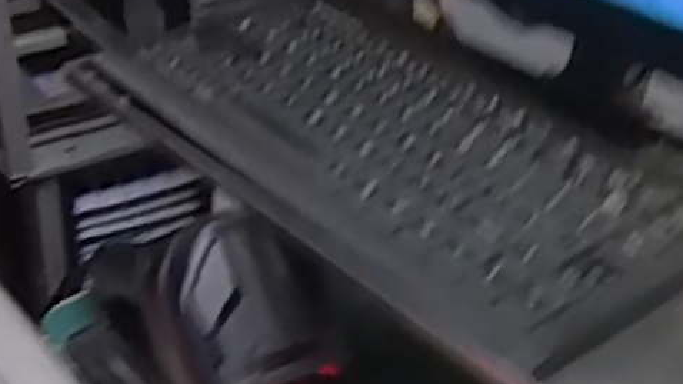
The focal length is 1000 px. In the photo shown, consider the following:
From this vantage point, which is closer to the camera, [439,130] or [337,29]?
[439,130]

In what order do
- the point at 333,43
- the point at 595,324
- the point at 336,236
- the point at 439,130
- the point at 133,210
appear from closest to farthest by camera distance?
the point at 595,324 < the point at 336,236 < the point at 439,130 < the point at 333,43 < the point at 133,210

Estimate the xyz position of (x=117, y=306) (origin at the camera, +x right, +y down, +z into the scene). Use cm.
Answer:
(-12.0, 6.1, 52.6)

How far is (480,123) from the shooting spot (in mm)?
472

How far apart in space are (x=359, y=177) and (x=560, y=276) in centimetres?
9.6

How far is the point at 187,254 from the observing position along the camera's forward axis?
1.347 ft

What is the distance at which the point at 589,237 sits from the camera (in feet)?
1.32

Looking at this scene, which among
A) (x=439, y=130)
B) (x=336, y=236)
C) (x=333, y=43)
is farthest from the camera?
(x=333, y=43)

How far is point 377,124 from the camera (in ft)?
1.52

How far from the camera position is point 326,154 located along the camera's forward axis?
1.444 feet

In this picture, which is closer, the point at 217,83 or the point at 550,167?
the point at 550,167

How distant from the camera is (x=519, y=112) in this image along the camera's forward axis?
0.48 metres

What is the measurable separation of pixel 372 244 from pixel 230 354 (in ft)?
0.24

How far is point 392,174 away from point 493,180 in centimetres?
4.3

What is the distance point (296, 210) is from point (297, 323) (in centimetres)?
4.9

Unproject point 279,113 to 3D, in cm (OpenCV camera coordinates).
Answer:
(-3.0, -3.7, 47.3)

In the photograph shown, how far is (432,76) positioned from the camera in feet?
1.65

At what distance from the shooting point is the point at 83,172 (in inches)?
31.77

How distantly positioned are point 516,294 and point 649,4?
0.13 meters

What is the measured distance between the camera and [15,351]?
55.3 cm

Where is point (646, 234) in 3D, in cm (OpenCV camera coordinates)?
(12.2, 1.7, 40.8)

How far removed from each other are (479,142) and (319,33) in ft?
0.41

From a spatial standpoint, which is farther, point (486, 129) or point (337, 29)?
point (337, 29)
